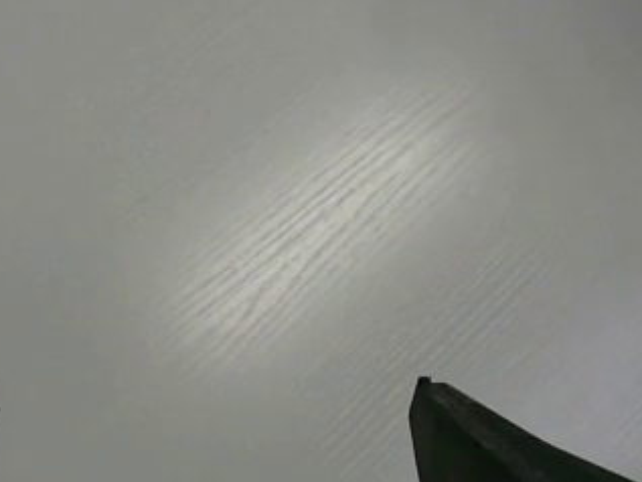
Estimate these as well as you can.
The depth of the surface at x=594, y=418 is 15.7 inches.
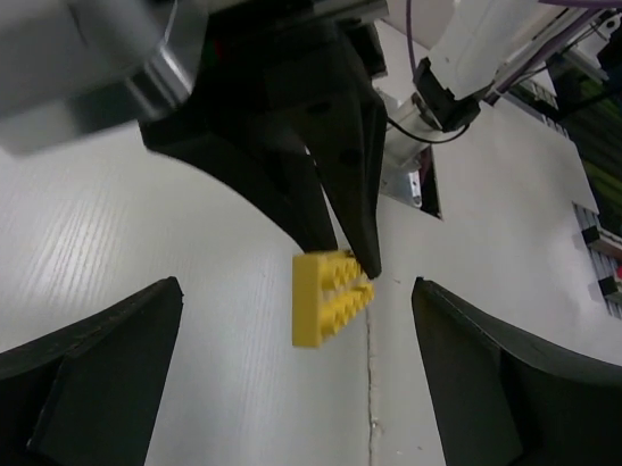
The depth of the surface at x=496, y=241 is 26.4 inches.
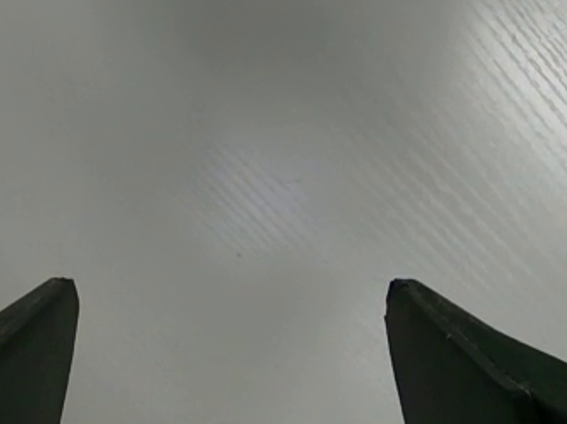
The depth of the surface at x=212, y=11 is 10.8 inches.
